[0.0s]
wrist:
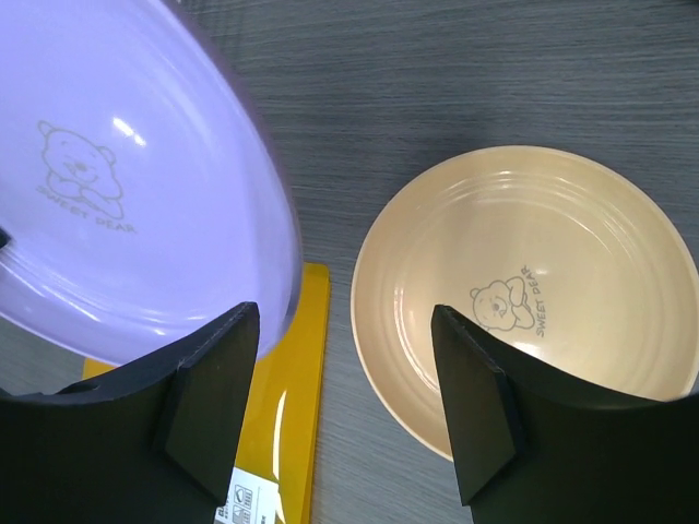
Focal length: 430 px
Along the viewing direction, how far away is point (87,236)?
190 millimetres

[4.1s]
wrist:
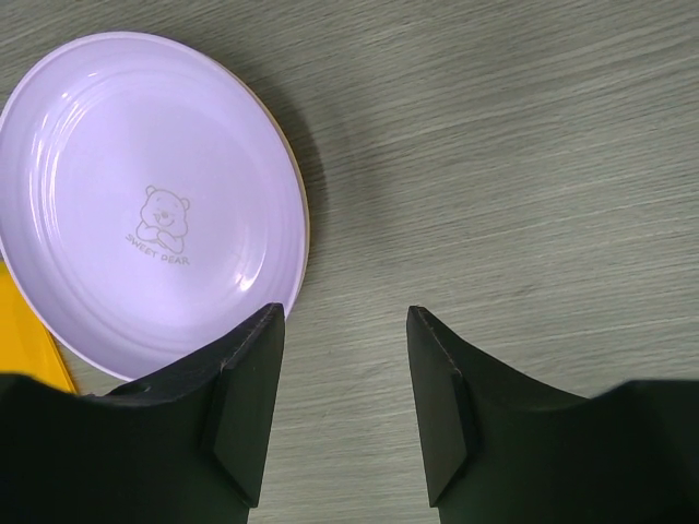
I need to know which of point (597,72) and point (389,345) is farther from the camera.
point (389,345)

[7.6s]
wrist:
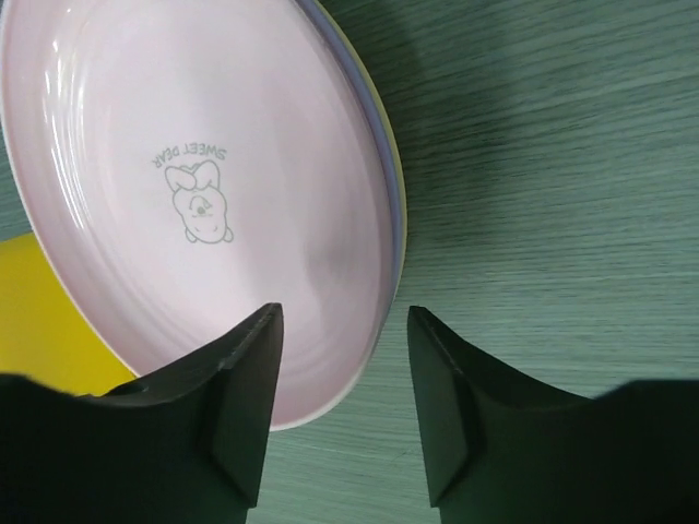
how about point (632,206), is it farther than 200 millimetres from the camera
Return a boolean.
false

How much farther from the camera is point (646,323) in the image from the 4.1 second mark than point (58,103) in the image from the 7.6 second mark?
51 millimetres

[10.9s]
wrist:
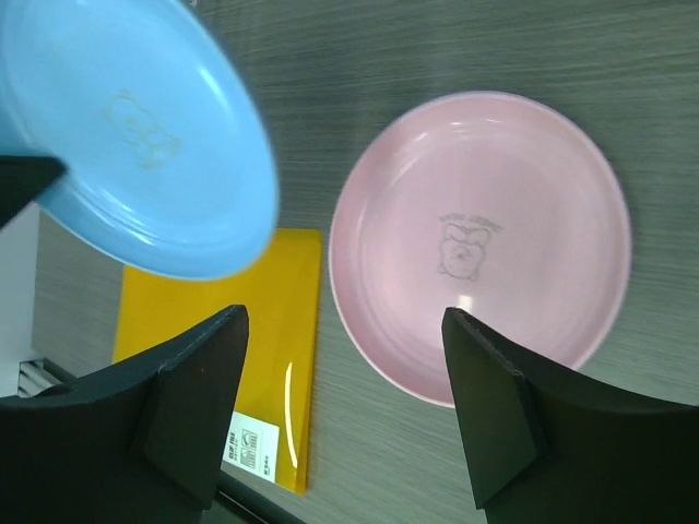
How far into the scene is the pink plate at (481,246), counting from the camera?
286 millimetres

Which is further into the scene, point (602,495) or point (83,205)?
point (83,205)

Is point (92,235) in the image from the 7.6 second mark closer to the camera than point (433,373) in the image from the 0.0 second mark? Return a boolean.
true

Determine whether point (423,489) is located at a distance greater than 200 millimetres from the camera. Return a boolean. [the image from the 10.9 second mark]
true

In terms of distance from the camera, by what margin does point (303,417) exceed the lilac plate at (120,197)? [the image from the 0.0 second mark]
178 millimetres

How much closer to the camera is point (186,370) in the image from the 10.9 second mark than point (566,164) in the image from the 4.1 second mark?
131 millimetres

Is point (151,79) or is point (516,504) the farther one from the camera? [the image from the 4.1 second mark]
point (151,79)

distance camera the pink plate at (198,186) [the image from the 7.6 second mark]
187 millimetres

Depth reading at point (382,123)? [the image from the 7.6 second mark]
129 millimetres

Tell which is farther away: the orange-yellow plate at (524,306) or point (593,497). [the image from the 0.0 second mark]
the orange-yellow plate at (524,306)

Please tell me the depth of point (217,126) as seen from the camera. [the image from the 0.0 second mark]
123 millimetres

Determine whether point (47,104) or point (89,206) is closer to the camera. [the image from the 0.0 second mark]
point (47,104)

